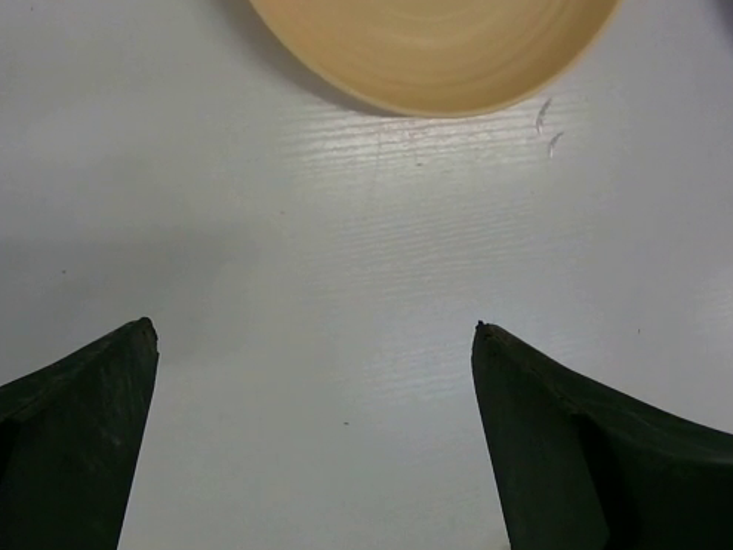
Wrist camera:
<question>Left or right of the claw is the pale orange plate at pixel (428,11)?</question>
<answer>right</answer>
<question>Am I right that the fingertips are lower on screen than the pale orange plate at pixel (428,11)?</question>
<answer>yes</answer>
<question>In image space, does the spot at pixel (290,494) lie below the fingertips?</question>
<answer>yes</answer>
